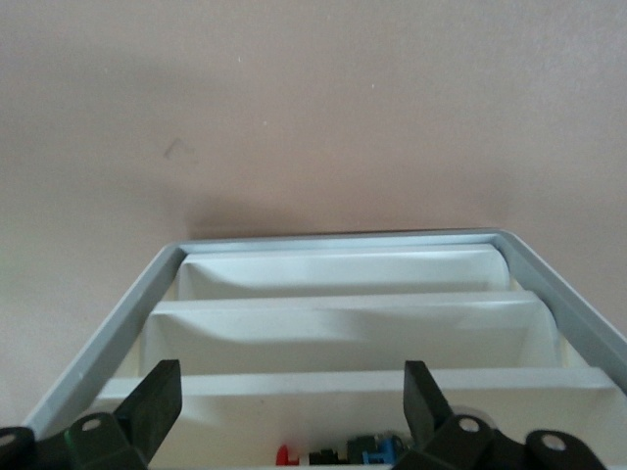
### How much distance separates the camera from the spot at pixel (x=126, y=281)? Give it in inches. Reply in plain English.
The spot at pixel (x=126, y=281) is at a depth of 13.7 in.

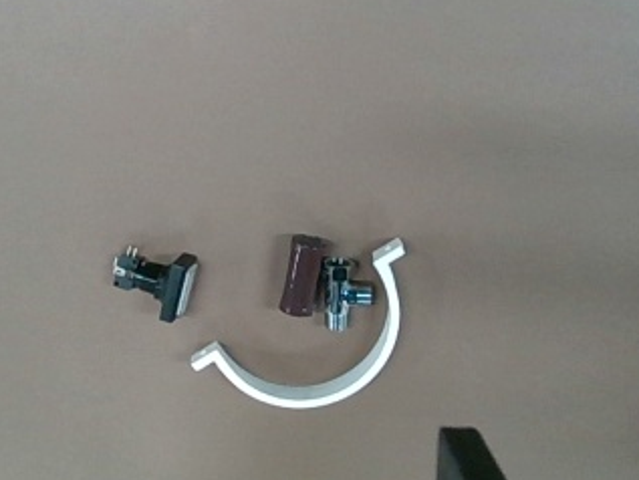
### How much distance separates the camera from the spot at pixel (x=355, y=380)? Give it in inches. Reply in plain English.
The spot at pixel (x=355, y=380) is at a depth of 25.9 in.

